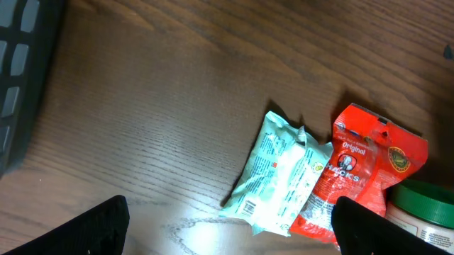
**What is the fingertip distance to the green-lidded jar at <420, 209> in inches?**
9.4 inches

**How much more forward travel do the fingers need to be level with the red snack bag at <380, 152> in inches?**
5.2 inches

**Please report the left/right offset of the barcode at <250, 206> from the gripper. Measure in inches.**
right: 0.9 inches

**Along the gripper's forward direction, how far do the fingertips have left to the barcode at <250, 206> in inches?**
4.6 inches

**The pale green packet at <287, 160> within 4 inches of the fingers' ends? Return a boolean.**
false

**Relative to the TCP, is the red snack bag at <380, 152> off to the right? Return a boolean.**
true

